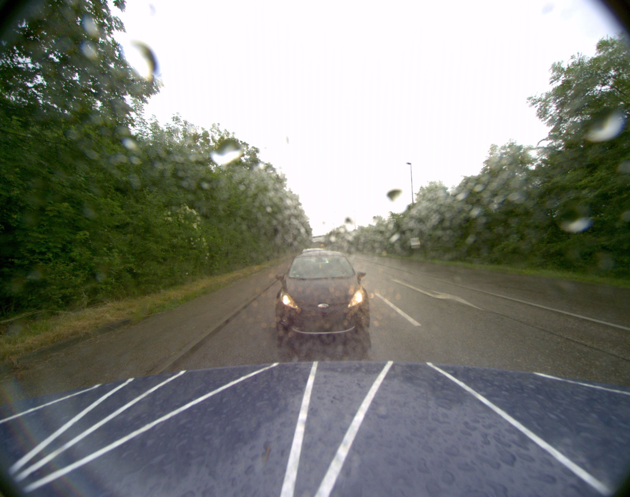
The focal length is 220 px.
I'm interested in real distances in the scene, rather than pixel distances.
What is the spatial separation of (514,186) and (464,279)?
300 inches

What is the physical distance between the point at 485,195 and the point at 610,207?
774 centimetres

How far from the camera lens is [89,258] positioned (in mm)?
5745

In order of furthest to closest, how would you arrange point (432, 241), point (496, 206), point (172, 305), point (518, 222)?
point (432, 241)
point (496, 206)
point (518, 222)
point (172, 305)

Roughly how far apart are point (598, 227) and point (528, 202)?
14.7ft

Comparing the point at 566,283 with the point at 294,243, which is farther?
the point at 294,243

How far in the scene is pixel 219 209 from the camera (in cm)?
1188

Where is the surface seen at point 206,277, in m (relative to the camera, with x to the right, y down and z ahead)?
(-5.35, 1.30, 10.83)

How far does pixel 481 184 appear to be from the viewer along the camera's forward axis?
53.2ft

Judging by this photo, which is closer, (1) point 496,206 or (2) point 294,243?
(1) point 496,206

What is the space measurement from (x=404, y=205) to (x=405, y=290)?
24685 millimetres

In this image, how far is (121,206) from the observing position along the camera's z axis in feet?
25.7

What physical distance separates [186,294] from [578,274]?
15405 millimetres

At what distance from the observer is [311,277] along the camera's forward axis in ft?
18.7

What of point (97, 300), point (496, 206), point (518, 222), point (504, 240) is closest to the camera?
point (97, 300)

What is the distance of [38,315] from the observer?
4.30m

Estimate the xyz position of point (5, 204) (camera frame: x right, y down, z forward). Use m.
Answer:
(-5.14, -0.77, 3.66)

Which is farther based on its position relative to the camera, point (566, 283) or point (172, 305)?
point (566, 283)

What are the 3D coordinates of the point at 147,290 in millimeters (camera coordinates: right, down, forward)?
(-5104, 1196, 6710)

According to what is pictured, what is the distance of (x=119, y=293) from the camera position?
6042mm

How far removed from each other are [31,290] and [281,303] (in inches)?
200

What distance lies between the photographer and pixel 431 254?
1952 cm

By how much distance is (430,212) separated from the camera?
60.8ft
